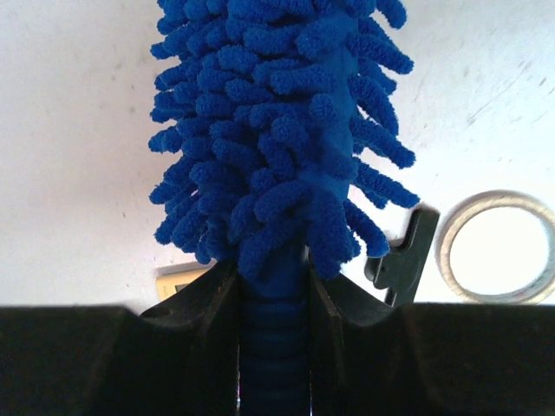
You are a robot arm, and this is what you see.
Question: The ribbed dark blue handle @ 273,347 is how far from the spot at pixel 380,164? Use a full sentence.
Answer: From the spot at pixel 380,164 to the ribbed dark blue handle @ 273,347 it is 0.200 metres.

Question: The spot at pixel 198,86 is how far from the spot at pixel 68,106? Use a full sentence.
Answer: From the spot at pixel 68,106 to the spot at pixel 198,86 it is 0.253 metres.

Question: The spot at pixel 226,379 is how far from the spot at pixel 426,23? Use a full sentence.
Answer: From the spot at pixel 426,23 to the spot at pixel 226,379 it is 0.277 metres.

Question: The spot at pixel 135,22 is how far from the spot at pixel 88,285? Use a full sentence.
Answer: From the spot at pixel 88,285 to the spot at pixel 135,22 it is 0.242 metres.

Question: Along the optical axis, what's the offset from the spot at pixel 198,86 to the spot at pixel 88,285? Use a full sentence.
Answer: Measured from the camera, the spot at pixel 88,285 sits behind the spot at pixel 198,86 by 0.210 metres.

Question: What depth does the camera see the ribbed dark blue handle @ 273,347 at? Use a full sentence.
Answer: The z-distance from the camera to the ribbed dark blue handle @ 273,347 is 0.106 metres.

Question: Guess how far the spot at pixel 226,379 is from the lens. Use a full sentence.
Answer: Relative to the camera, the spot at pixel 226,379 sits at a depth of 0.088 metres.

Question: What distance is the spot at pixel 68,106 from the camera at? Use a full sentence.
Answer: The spot at pixel 68,106 lies at roughly 0.301 metres from the camera.

